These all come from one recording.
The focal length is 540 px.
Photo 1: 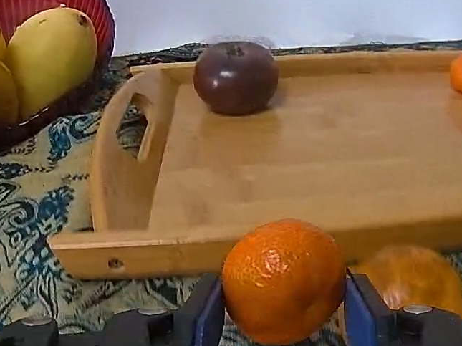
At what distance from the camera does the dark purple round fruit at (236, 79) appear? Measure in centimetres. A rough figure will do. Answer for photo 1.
39
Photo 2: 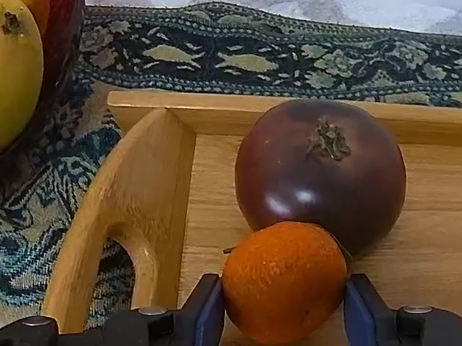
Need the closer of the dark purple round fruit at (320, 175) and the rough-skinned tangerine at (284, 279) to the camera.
rough-skinned tangerine
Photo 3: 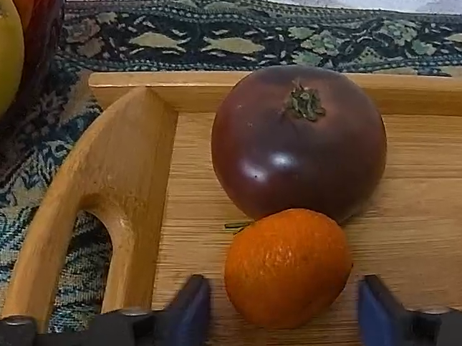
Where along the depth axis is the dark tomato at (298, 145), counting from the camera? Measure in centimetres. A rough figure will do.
18
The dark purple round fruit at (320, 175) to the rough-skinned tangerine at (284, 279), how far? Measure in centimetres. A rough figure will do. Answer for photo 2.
6
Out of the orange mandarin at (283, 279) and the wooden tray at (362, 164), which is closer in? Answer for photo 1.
orange mandarin
